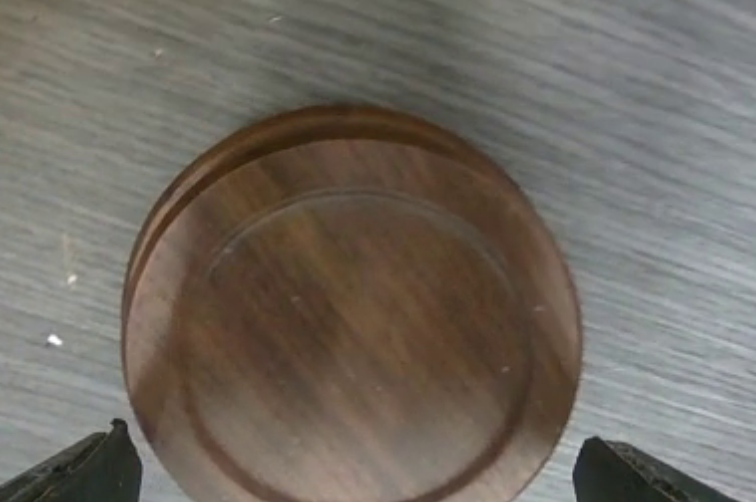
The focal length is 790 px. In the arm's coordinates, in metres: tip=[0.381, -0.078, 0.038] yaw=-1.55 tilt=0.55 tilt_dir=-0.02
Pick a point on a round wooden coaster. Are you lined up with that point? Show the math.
Round wooden coaster: at (352, 341)
Spot straight below the gripper: (360, 437)
Error right in the image ~ -0.002 m
Error up in the image ~ 0.020 m
Image right, in the arm's axes = (cos(yaw), sin(yaw)) = (cos(-1.55), sin(-1.55)) = (0.021, -1.000)
Image up, in the arm's axes = (-sin(yaw), cos(yaw)) = (1.000, 0.021)
Move = error right * image right + error up * image up = -0.002 * (0.021, -1.000) + 0.020 * (1.000, 0.021) = (0.020, 0.002) m
Target = tip + move = (0.381, -0.078) + (0.020, 0.002) = (0.401, -0.076) m
Length of the move = sqrt(0.020**2 + 0.002**2) = 0.02010 m
Lined up (within 0.02 m)? 0.02010 >= 0.02, so no
